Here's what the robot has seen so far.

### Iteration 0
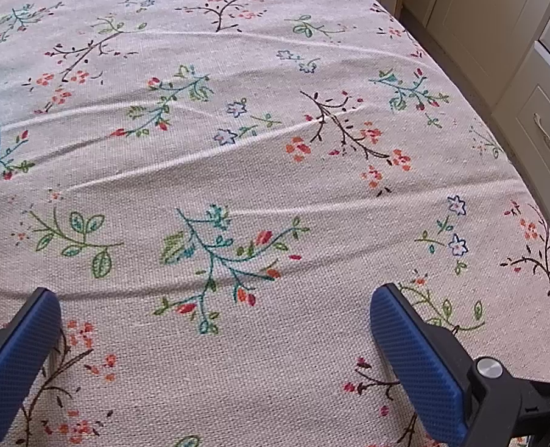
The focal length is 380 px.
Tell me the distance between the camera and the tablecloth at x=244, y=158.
The camera is 14.8 centimeters from the tablecloth at x=244, y=158.
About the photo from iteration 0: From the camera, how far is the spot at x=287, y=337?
Estimated at 11.6 centimeters.
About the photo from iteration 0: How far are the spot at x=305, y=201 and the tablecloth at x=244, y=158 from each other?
Just about 3.0 centimeters.

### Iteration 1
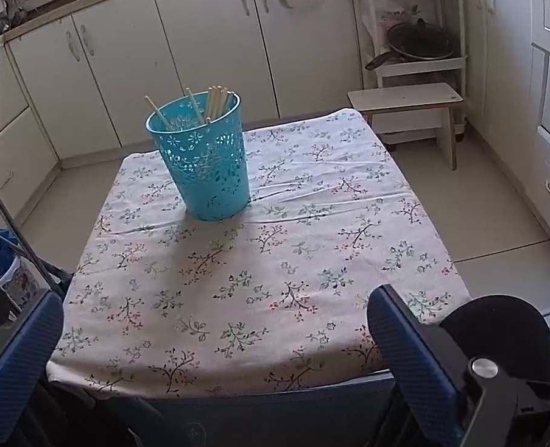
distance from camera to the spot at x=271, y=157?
Close to 66.6 centimeters.
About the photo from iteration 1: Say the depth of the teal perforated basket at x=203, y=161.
Close to 48.6 centimeters.
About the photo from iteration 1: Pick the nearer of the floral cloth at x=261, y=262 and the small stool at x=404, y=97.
The floral cloth is in front.
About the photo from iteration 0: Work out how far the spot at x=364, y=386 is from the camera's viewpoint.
Roughly 11.1 centimeters from the viewpoint.
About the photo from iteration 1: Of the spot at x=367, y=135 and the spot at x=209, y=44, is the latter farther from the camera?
yes
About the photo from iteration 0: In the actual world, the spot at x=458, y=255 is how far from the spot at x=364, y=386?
I'd say 6.4 centimeters.
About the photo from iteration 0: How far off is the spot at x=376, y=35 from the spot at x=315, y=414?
About 20.2 centimeters, straight-line.
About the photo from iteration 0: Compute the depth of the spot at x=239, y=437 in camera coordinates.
That's 9.9 centimeters.
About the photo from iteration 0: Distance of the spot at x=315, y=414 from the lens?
10.5 centimeters, roughly.
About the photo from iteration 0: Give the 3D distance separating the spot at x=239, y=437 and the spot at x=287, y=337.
About 3.5 centimeters.
